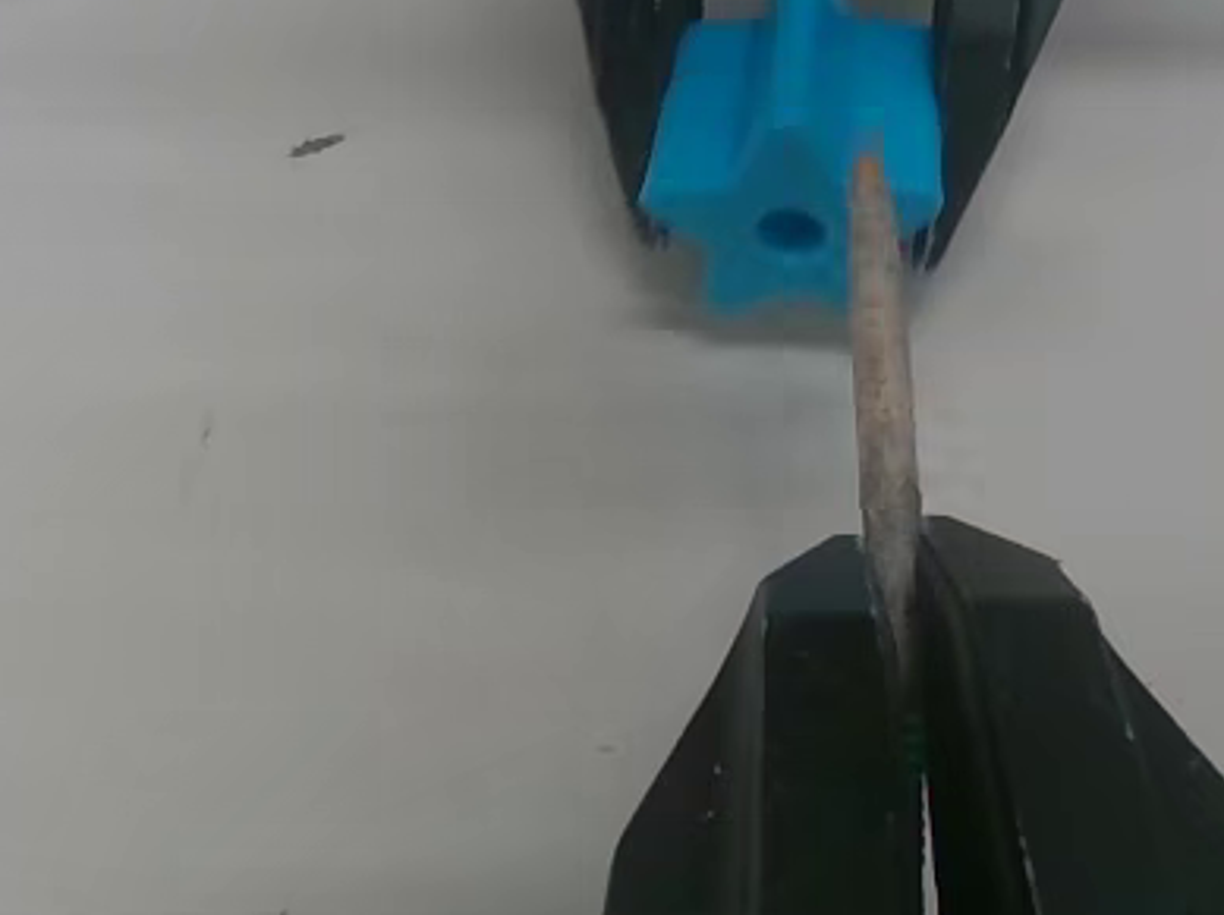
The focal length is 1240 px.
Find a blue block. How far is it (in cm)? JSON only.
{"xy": [778, 99], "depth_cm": 13.4}
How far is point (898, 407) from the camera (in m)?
0.110
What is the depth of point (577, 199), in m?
0.171
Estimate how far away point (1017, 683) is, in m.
0.071
